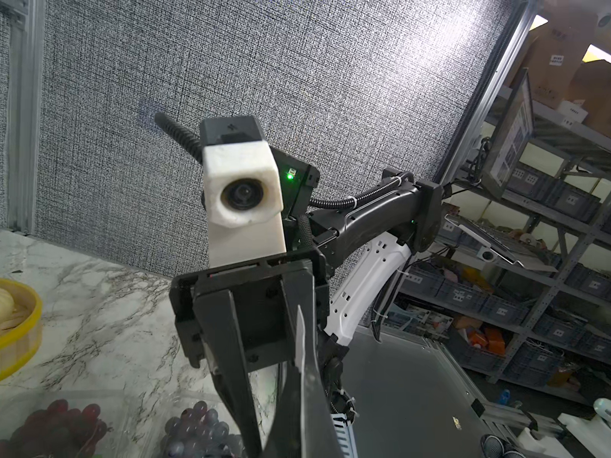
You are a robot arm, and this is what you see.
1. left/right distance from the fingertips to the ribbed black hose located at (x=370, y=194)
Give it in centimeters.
Roughly 10.1 cm to the right for the ribbed black hose located at (x=370, y=194).
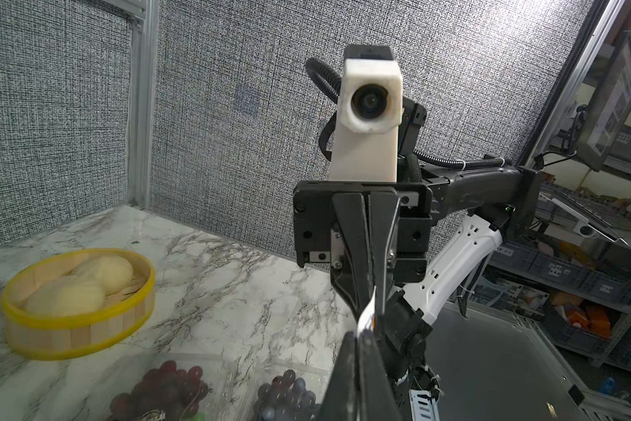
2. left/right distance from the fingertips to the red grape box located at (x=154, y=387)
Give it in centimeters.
Roughly 23.1 cm to the left for the red grape box located at (x=154, y=387).
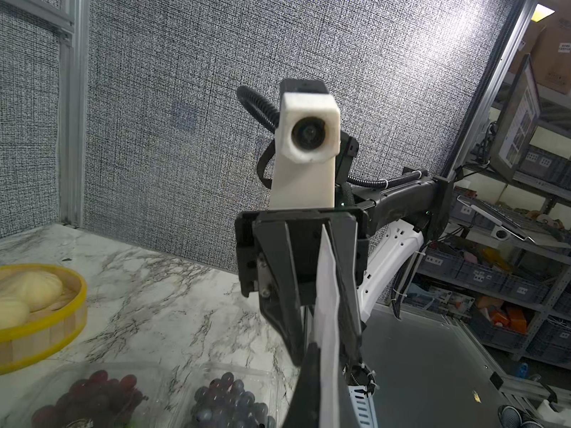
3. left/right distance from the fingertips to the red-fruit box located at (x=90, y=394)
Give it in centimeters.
Roughly 25.7 cm to the left for the red-fruit box located at (x=90, y=394).
